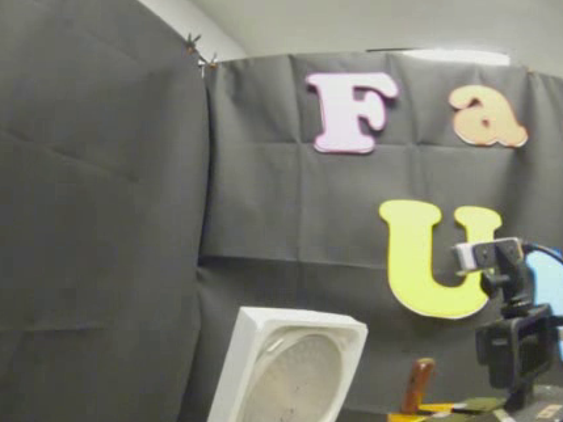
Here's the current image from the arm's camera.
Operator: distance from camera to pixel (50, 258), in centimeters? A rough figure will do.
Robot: The depth is 68 cm.
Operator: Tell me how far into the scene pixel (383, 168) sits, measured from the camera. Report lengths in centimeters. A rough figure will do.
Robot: Roughly 120 cm from the viewpoint.
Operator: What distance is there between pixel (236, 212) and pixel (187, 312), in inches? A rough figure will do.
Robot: Just about 15 in.
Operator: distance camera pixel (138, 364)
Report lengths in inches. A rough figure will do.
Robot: The camera is 35 in from pixel (138, 364).
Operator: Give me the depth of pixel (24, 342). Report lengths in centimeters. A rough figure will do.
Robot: Roughly 59 cm from the viewpoint.
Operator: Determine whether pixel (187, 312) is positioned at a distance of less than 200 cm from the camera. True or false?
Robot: True.
